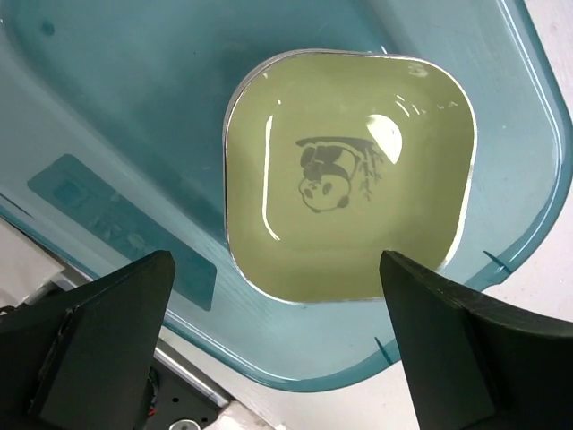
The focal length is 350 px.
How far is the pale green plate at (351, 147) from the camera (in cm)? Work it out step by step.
Actual size ≈ 14.6 cm
Opposite edges: (350, 53), (350, 299)
Size in pixels = 299 - 53 = 246 px
Depth = focal length · actual size / size in pixels = 350 · 14.6 / 246 = 20.8 cm
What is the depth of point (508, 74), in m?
0.191
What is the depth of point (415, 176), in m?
0.231
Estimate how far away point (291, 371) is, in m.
0.244
